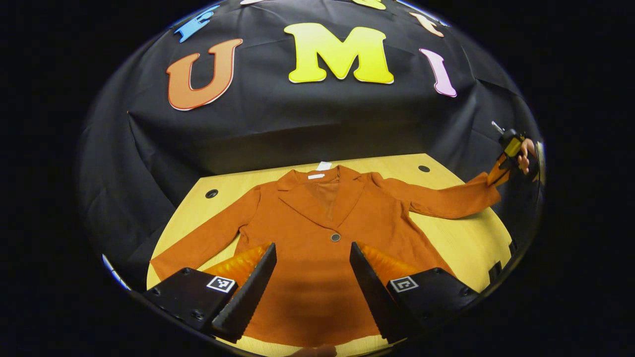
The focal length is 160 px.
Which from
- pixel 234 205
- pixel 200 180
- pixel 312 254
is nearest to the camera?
pixel 312 254

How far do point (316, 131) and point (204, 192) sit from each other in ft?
1.57

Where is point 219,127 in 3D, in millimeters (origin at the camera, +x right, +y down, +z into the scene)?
(-312, -202, 415)

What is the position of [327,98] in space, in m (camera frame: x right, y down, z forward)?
(0.036, -0.282, 0.409)

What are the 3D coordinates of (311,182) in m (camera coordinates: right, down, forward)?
(-0.011, 0.002, 0.481)

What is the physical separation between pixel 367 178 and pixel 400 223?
0.20 meters

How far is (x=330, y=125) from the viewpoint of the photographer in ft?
1.54

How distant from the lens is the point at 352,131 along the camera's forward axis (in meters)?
0.49

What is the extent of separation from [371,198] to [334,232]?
15.9cm

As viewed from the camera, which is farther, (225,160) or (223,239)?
(225,160)

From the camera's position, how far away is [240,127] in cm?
43.4

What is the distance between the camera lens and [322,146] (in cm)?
52.8

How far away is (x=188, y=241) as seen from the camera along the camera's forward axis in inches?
11.43

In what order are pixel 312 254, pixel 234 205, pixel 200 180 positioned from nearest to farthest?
pixel 312 254
pixel 234 205
pixel 200 180

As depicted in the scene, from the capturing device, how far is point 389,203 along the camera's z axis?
0.38m

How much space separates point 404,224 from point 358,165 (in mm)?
295

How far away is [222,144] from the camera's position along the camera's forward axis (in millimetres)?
461

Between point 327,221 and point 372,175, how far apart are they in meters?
0.23

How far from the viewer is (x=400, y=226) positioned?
0.32 m

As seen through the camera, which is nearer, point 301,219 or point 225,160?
point 301,219

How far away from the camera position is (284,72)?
349mm

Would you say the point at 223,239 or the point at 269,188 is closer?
the point at 223,239

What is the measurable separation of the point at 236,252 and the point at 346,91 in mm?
561
